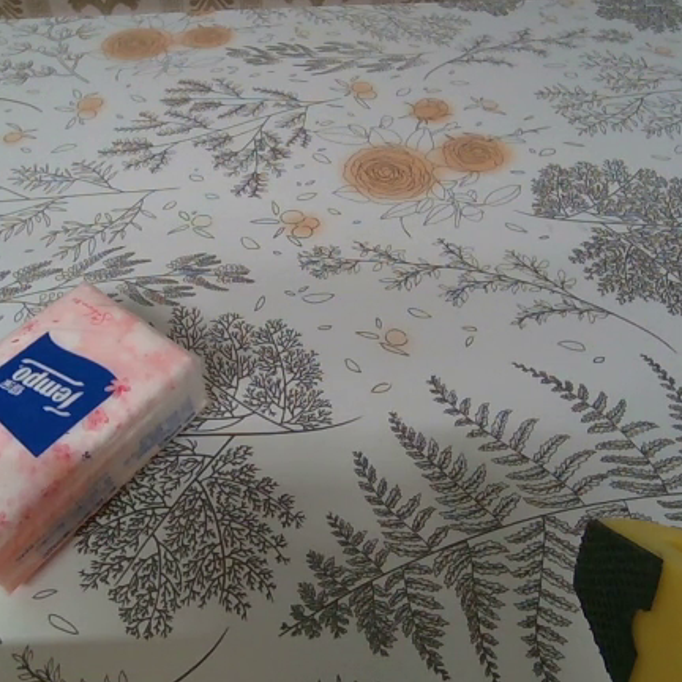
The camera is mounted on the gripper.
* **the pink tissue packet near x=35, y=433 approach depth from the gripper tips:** 6 centimetres
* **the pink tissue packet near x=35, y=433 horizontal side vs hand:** left
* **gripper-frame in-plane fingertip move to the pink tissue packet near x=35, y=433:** 6 centimetres to the left, then 2 centimetres down
